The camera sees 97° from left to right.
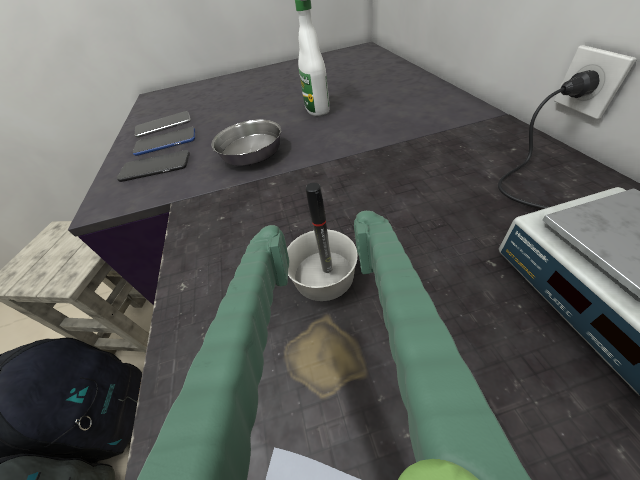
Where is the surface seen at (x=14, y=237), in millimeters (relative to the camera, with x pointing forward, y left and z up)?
(1290, 1399, 11)

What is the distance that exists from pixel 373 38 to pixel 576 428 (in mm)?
1285

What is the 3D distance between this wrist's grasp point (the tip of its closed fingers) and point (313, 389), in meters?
0.156

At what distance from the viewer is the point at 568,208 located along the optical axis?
29.8cm

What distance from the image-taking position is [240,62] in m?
1.054

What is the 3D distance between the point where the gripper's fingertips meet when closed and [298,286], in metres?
0.121

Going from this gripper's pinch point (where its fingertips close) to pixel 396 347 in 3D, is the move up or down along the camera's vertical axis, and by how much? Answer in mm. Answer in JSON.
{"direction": "down", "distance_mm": 33}

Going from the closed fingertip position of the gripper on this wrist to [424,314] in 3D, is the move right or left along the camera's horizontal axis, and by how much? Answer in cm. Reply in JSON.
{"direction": "right", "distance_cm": 3.7}

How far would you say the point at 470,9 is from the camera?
625 mm

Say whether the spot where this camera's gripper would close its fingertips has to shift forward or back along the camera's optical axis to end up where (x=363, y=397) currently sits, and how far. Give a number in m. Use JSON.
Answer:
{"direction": "forward", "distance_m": 0.040}

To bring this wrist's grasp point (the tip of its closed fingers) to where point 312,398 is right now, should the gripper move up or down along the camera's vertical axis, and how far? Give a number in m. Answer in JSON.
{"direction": "down", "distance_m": 0.154}

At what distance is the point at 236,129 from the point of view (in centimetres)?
64.7

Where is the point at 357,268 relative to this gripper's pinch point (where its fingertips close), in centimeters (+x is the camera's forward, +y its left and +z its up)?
(14.5, -5.0, -3.5)

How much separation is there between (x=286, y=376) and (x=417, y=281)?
22.6 cm

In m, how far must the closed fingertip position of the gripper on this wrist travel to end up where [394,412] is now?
0.174

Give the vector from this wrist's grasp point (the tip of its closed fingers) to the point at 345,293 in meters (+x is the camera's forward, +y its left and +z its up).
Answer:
(0.121, -0.031, -0.064)

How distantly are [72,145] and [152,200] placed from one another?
88.7 cm

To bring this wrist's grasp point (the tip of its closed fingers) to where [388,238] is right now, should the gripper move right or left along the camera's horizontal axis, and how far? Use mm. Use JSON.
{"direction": "right", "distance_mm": 43}

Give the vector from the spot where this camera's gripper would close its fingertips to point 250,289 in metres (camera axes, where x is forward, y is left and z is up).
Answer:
(-0.089, 0.037, -0.022)

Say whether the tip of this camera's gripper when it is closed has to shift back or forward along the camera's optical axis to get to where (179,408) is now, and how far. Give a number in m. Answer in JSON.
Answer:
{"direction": "back", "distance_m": 0.154}
